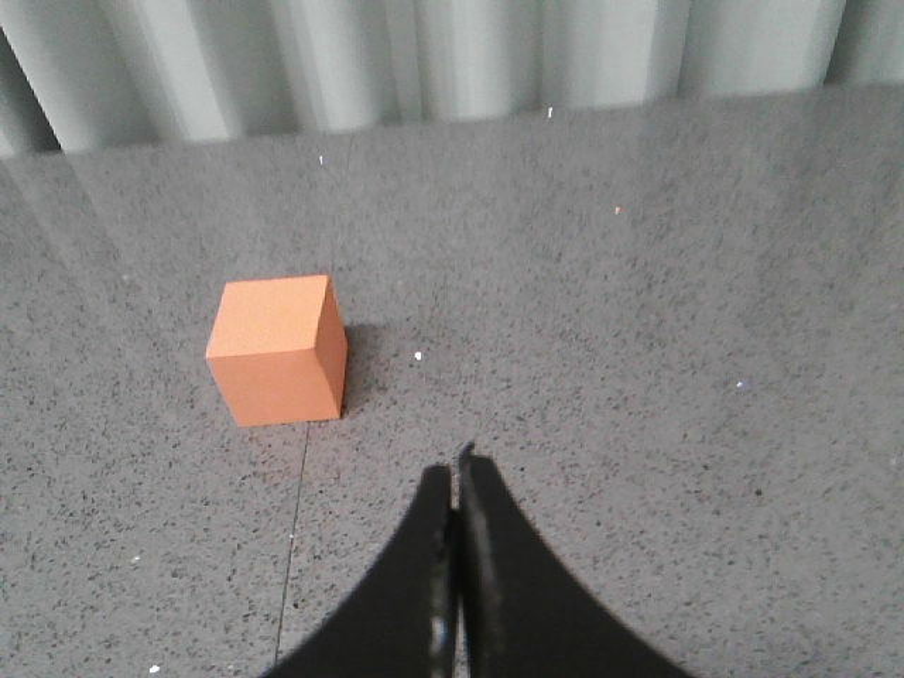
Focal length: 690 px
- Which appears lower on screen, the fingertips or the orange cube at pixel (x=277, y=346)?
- the fingertips
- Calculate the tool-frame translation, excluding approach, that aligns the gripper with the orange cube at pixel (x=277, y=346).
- left: 9.5 centimetres, down: 7.1 centimetres
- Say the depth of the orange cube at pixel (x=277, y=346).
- 36.9 centimetres
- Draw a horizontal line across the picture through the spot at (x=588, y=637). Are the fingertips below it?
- no
